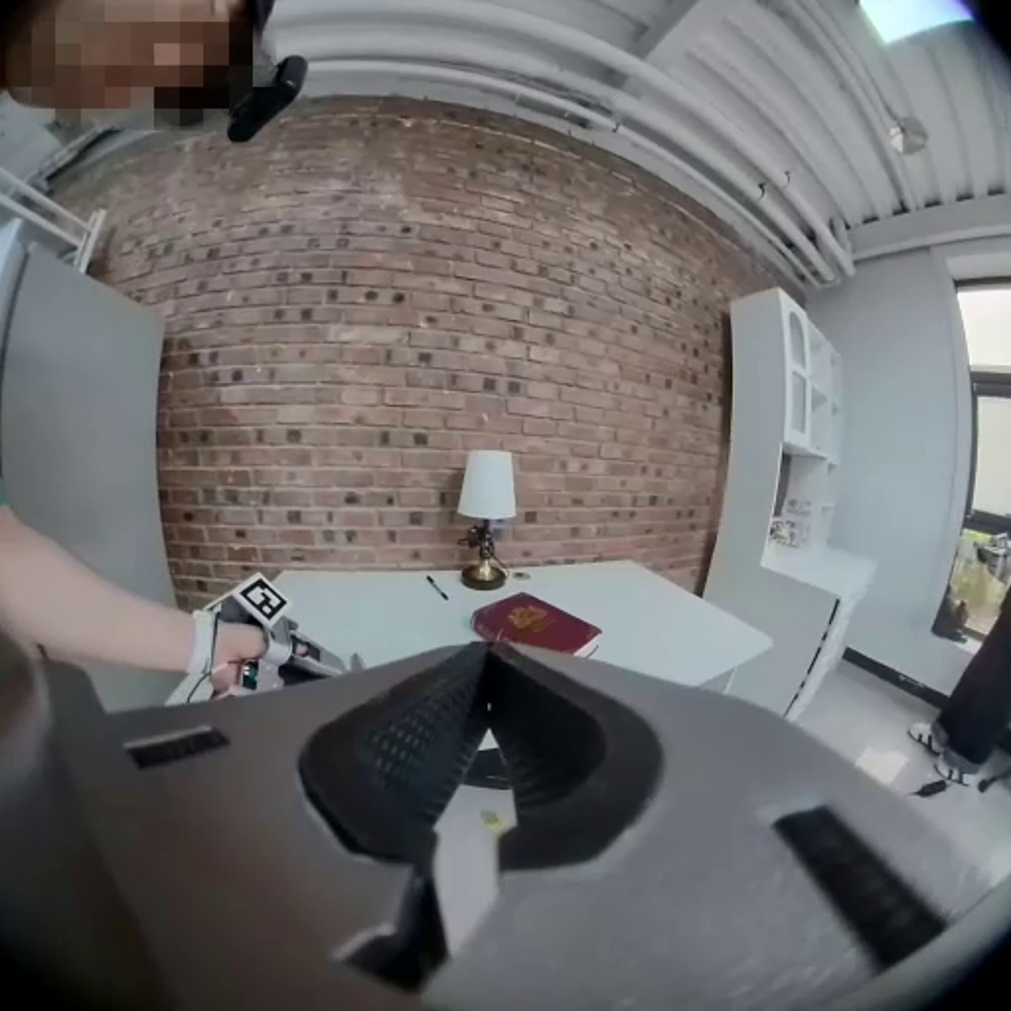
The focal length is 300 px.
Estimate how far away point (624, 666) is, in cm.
48.6
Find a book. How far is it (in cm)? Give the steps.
Location: (520, 619)
Endpoints: (477, 612), (600, 632)
Span in pixels = √((600 − 477)² + (632 − 612)²) = 125 px
Actual span ≈ 24.9 cm
Distance = focal length × actual span ÷ span in pixels = 300 × 24.9 ÷ 125 = 59.8 cm
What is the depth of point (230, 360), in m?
0.65
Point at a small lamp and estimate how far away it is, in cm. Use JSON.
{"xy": [486, 500], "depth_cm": 74.4}
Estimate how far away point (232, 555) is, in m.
0.74
